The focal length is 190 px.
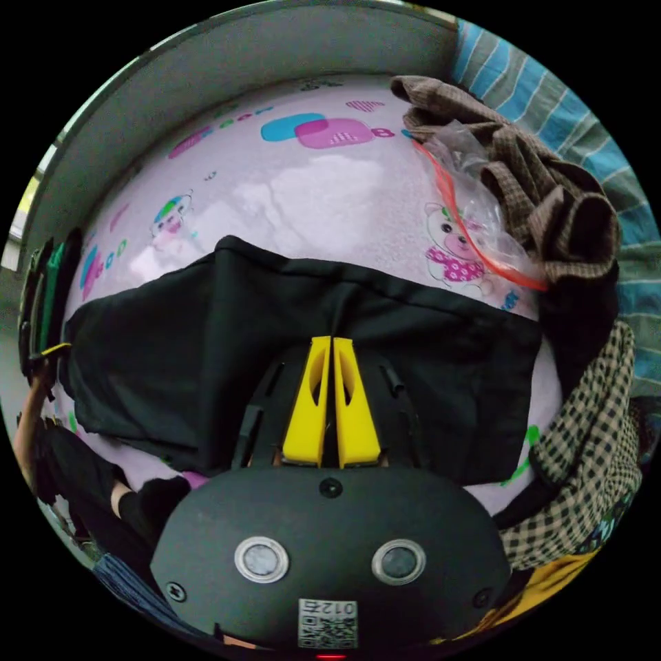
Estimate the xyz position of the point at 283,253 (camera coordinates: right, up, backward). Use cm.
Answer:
(-5.2, 9.0, -19.4)

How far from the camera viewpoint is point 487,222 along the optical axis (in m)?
0.17

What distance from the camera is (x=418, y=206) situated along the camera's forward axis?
0.631 feet

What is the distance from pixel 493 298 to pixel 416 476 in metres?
0.23

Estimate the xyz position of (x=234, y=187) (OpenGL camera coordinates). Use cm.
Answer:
(-14.2, 21.8, -21.1)

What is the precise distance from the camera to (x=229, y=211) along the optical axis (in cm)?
20.6

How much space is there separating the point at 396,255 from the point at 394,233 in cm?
2.9

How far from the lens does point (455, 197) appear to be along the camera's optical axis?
18.5cm

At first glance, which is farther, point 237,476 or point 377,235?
point 377,235

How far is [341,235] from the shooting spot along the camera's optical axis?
0.632 ft

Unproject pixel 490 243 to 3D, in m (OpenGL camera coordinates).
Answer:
(0.195, 0.113, -0.171)

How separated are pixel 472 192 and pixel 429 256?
148mm

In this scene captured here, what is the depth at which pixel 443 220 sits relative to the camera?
0.19m

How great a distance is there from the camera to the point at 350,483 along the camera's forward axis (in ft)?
0.14

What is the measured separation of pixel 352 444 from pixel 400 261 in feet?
0.60

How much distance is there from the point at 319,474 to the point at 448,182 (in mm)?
291

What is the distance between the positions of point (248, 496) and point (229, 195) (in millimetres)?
323

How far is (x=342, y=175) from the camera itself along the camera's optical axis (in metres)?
0.20

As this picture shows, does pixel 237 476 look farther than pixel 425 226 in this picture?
No

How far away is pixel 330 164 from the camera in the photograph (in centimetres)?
20.6
